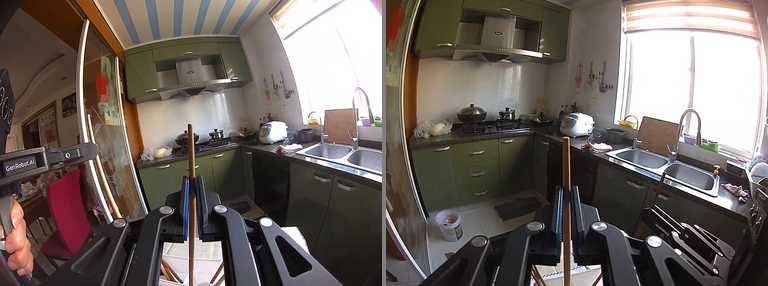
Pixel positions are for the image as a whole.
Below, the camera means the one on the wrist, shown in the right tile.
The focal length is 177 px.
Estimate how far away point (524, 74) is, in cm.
214.6
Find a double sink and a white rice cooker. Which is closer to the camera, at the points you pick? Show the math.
Double sink: pixel (664, 166), depth ≈ 106.2 cm
White rice cooker: pixel (577, 124), depth ≈ 160.5 cm
Compare the depths: 106.2 < 160.5
Closer to the camera: double sink
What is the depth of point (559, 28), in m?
1.818
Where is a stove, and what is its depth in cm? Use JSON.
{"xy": [493, 127], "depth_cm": 175.8}
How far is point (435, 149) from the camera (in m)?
1.242
